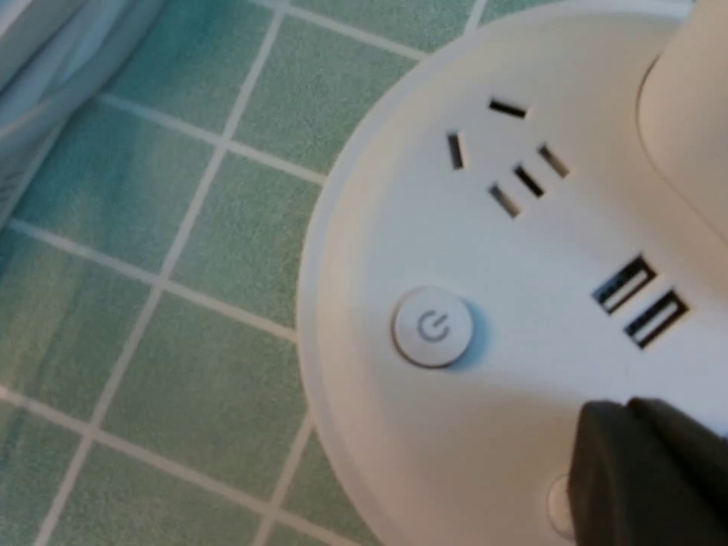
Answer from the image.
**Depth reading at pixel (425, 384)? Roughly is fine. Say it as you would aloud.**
Twelve centimetres

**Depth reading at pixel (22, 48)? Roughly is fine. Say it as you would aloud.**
Fifteen centimetres

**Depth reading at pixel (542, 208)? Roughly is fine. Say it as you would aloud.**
Thirteen centimetres

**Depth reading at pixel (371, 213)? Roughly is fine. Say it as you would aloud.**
Thirteen centimetres

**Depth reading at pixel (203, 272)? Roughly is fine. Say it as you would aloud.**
Sixteen centimetres

